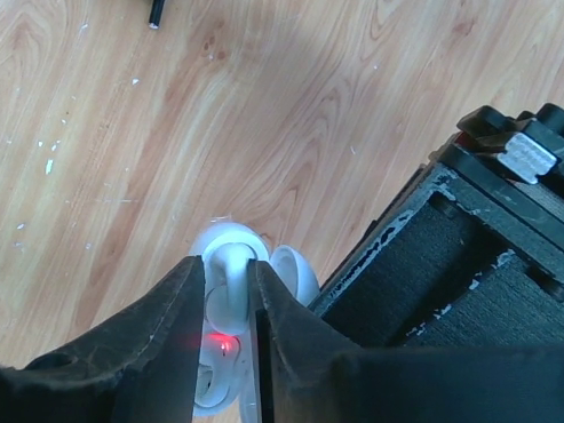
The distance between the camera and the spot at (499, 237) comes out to four inches.
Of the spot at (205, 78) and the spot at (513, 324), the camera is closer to the spot at (513, 324).
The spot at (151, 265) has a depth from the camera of thirteen inches.
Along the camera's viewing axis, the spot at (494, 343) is five inches out.
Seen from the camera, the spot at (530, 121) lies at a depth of four inches.
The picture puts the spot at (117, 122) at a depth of eleven inches.
